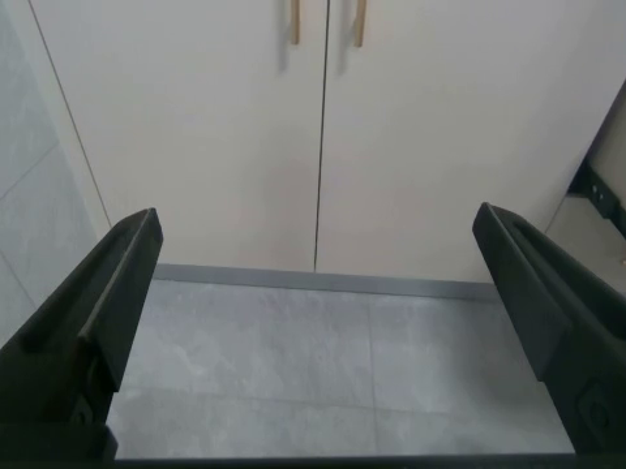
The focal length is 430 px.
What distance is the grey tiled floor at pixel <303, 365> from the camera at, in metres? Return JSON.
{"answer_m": 0.864}
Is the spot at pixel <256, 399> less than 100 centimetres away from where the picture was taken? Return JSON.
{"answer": true}
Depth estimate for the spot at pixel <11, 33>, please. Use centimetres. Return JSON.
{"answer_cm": 56.3}
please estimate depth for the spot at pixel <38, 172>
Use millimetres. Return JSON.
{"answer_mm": 640}
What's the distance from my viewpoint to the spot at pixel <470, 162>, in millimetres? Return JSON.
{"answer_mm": 700}
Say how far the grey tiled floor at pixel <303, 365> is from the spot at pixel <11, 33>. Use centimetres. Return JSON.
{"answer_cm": 74.0}
